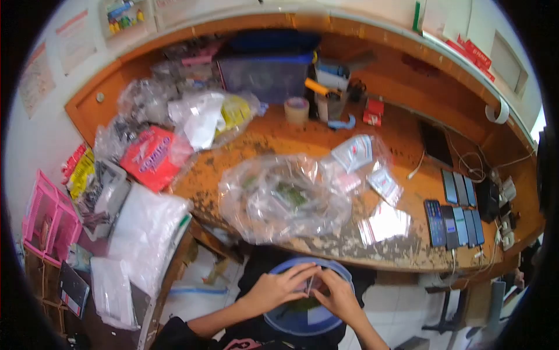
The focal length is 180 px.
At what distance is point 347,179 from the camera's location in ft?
1.623

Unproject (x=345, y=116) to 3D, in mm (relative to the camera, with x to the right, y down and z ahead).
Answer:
(279, -236, 687)

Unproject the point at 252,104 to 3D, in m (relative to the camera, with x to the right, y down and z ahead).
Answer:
(-0.094, -0.242, 0.596)

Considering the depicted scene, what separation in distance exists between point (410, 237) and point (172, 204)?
2.330 feet

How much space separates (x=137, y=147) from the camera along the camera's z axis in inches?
23.16

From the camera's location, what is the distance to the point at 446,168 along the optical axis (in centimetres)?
51.9

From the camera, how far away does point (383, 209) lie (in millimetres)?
450

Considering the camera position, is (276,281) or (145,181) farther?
(145,181)

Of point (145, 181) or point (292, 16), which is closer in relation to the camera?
point (292, 16)

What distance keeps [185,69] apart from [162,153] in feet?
1.568

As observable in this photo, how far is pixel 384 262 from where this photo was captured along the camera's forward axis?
377 mm

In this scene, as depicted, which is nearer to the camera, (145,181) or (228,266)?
(145,181)

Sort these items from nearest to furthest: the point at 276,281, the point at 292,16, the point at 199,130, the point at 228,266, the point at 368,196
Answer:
the point at 276,281 → the point at 292,16 → the point at 368,196 → the point at 199,130 → the point at 228,266

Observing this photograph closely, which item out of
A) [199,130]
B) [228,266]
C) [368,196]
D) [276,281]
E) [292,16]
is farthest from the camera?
[228,266]

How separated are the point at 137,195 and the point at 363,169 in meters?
0.747

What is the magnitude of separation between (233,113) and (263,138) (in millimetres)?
160

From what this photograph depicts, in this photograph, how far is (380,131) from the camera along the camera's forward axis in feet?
2.081

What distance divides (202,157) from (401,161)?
0.740 meters

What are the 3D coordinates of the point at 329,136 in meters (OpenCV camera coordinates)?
(0.187, -0.136, 0.640)

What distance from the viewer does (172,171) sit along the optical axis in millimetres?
525

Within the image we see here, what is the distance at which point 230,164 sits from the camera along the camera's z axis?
1.854ft

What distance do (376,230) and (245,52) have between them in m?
0.803

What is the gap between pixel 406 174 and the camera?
52.2 centimetres
